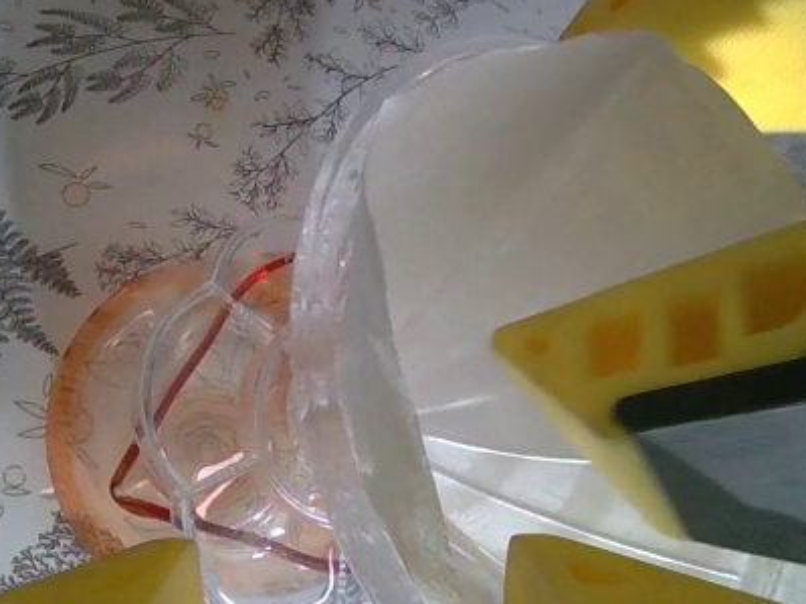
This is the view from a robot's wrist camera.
Give the lateral move that would center the gripper on the white paper coffee filter at pixel <556, 203>.
A) left: 37 mm
B) right: 37 mm
Answer: B)
Forward gap along the approach axis between gripper tips and the white paper coffee filter at pixel <556, 203>?
A) 33 mm
B) 9 mm
C) 64 mm
D) 17 mm
Answer: C)
